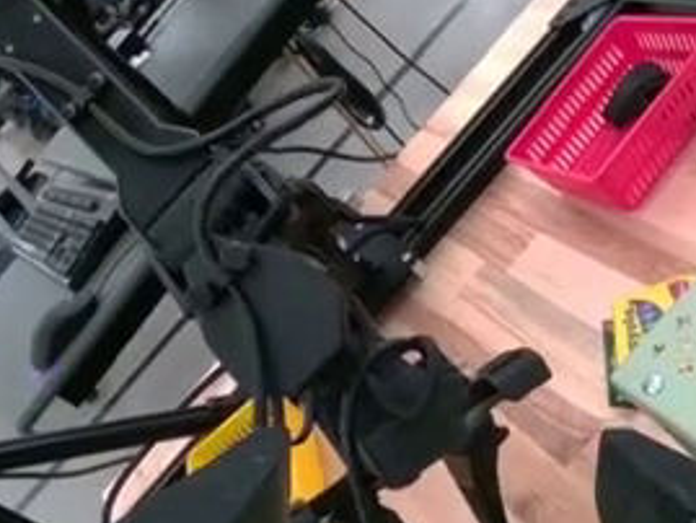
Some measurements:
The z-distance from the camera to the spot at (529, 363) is 0.45 metres.
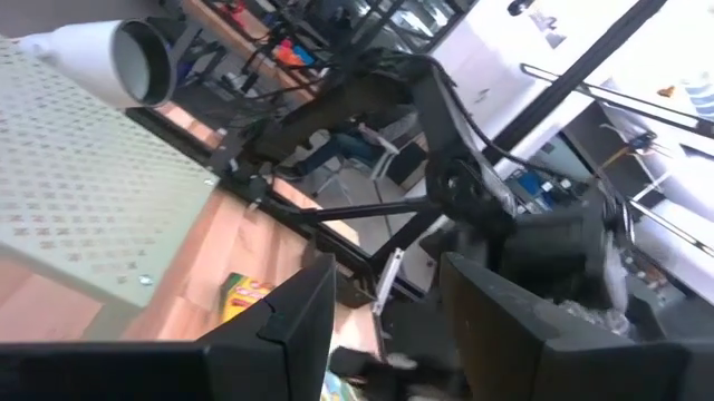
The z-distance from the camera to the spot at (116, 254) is 0.26 metres.
